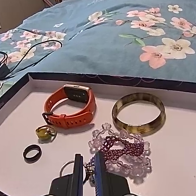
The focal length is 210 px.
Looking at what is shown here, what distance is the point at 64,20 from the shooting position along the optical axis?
108.7 centimetres

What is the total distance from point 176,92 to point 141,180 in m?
0.116

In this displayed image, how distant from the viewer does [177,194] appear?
16.1 cm

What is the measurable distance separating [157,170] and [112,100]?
0.391ft

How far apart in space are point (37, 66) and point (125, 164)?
1.491 ft

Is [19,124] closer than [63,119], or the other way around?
[63,119]

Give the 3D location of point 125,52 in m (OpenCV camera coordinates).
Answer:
(0.067, -0.107, 0.494)

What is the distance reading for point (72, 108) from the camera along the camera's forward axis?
285mm

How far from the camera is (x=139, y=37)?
1.766 feet

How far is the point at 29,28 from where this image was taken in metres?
1.074

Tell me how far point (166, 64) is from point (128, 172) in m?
0.315

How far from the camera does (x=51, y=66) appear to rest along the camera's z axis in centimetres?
53.7

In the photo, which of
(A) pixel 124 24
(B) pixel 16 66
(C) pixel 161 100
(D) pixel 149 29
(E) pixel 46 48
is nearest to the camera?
(C) pixel 161 100

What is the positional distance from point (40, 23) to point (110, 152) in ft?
3.575

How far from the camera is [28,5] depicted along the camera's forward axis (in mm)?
2531

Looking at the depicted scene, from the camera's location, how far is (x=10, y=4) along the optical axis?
2282 mm

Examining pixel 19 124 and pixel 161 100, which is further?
pixel 19 124

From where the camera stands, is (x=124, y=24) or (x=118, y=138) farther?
(x=124, y=24)

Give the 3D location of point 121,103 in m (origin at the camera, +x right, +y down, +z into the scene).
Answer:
(0.029, 0.006, 0.264)

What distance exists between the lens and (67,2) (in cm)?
133.2

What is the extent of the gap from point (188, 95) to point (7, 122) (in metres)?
0.252

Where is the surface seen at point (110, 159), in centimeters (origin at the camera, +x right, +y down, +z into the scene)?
(1.2, 5.5, 18.7)

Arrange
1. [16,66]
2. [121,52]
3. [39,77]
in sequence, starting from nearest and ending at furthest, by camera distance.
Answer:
[39,77] < [121,52] < [16,66]
